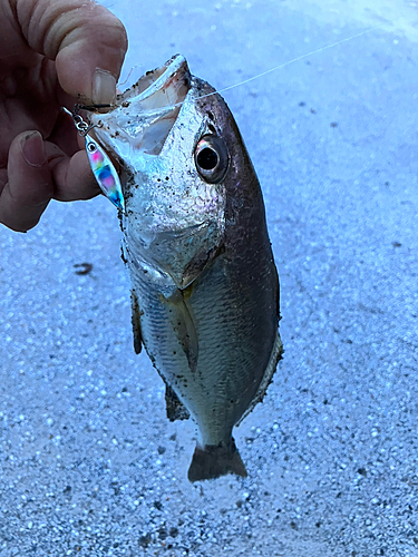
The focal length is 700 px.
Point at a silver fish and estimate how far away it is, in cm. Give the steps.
Pixel: (195, 255)
Opposite edges: (165, 65), (232, 472)
Apparent size = √((232 − 165)² + (472 − 65)²) = 412 px
Actual size ≈ 16.2 cm
Depth = focal length × actual size ÷ apparent size = 700 × 16.2 ÷ 412 = 27.5 cm
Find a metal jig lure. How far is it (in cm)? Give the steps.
Pixel: (99, 158)
Opposite edges: (78, 105), (123, 211)
Apparent size = √((123 − 78)² + (211 − 105)²) = 115 px
Actual size ≈ 4.2 cm
Depth = focal length × actual size ÷ apparent size = 700 × 4.2 ÷ 115 = 25.6 cm
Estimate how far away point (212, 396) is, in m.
0.31
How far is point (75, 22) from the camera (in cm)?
27.5
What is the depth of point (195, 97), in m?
0.26
